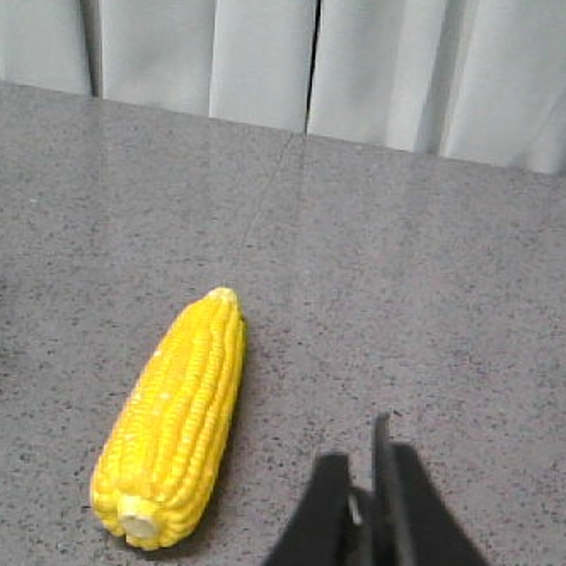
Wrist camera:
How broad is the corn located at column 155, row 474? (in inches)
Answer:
approximately 1.9 inches
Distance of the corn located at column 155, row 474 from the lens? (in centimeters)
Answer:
approximately 35.7 centimeters
